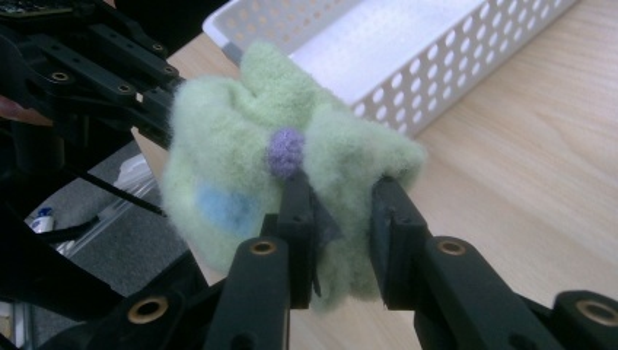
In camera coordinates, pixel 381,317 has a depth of 7.5 inches.
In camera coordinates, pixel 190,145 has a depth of 4.1 inches.
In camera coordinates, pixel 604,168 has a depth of 7.5 inches.
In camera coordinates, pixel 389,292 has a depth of 2.9 inches.
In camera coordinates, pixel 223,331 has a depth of 1.8 inches.
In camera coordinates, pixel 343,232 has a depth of 3.6 inches.
